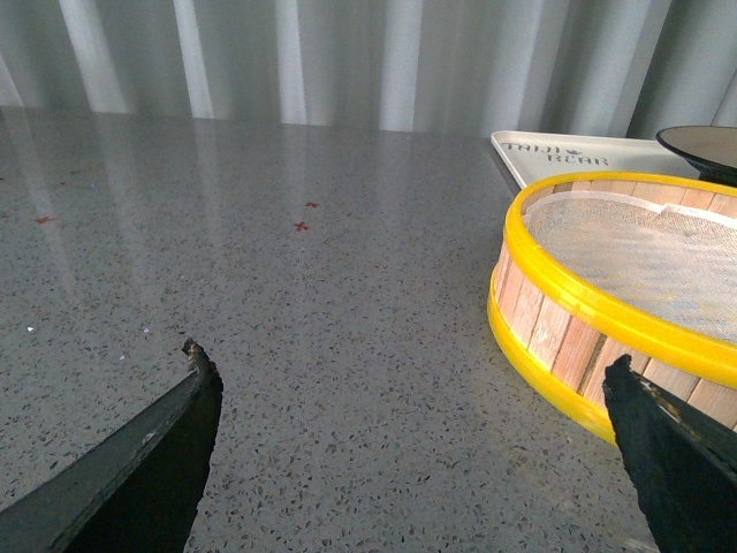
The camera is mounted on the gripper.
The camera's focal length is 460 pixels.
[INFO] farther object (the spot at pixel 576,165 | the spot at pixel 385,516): spot at pixel 576,165
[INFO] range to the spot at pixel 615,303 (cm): 20
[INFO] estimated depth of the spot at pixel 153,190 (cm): 45
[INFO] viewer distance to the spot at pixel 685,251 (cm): 33
